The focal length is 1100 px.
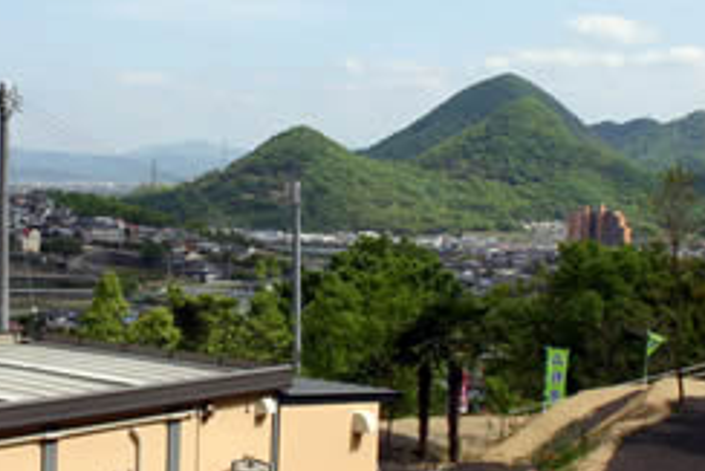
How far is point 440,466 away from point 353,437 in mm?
9611

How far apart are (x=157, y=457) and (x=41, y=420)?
2.06 m

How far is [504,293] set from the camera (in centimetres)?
4441

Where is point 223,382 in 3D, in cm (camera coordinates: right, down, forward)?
(-173, 197, 1463)

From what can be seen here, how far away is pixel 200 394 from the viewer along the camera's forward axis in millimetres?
14314

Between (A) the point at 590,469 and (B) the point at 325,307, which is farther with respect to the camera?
(B) the point at 325,307

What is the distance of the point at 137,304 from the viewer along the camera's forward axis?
56688 millimetres

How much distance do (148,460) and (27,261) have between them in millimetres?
64702

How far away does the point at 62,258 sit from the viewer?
7653 cm

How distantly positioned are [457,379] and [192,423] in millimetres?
13607

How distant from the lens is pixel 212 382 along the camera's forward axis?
14.4 m

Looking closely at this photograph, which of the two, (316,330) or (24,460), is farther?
(316,330)

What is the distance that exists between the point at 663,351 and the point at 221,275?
3750 centimetres

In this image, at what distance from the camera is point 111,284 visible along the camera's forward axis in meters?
34.7

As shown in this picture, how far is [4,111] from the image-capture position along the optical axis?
24.4m

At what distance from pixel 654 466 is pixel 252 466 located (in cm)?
742

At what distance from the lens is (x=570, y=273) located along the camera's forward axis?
49.7 m

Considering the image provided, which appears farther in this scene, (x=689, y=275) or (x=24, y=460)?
(x=689, y=275)

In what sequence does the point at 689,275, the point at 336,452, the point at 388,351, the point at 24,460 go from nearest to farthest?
1. the point at 24,460
2. the point at 336,452
3. the point at 388,351
4. the point at 689,275

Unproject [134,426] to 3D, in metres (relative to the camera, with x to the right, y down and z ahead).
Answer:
(-2.70, 2.36, 13.42)

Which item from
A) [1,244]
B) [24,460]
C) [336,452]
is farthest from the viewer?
[1,244]

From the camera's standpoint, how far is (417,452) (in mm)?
28643

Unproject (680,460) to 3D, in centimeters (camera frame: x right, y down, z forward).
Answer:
(541, 378, 1958)
